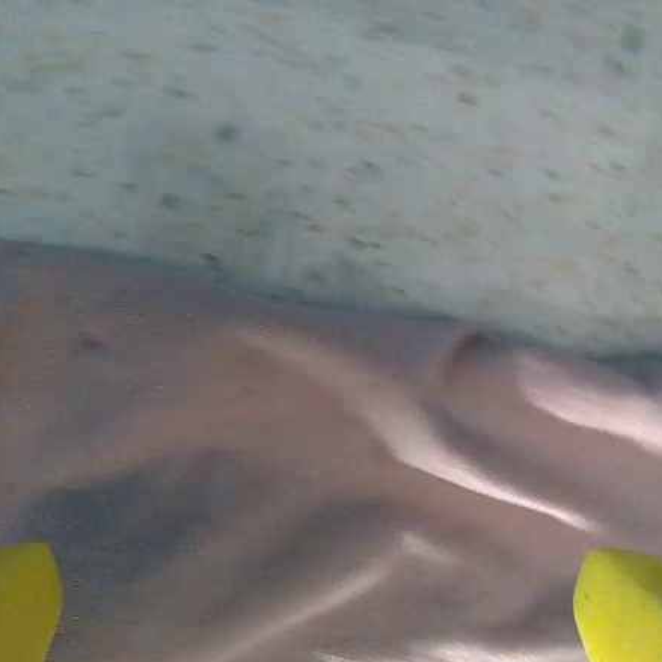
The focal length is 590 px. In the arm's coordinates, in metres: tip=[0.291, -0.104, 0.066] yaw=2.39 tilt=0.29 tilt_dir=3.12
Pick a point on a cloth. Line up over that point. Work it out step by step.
Cloth: pixel (312, 513)
Spot straight below the gripper: (269, 439)
Gap right in the image ≈ 0.011 m
Gap up in the image ≈ -0.020 m
Image right, in the arm's axes = (cos(yaw), sin(yaw)) = (cos(2.39), sin(2.39)) = (-0.731, 0.683)
Image up, in the arm's axes = (-sin(yaw), cos(yaw)) = (-0.683, -0.731)
Move = gap right × image right + gap up × image up = 0.011 × (-0.731, 0.683) + (-0.020) × (-0.683, -0.731) = (0.006, 0.022) m
Target = tip + move = (0.291, -0.104) + (0.006, 0.022) = (0.297, -0.082) m
Length of the move = √(0.006² + 0.022²) = 0.023 m
Lined up before moving (within 0.02 m)? 0.023 ≥ 0.02, so no
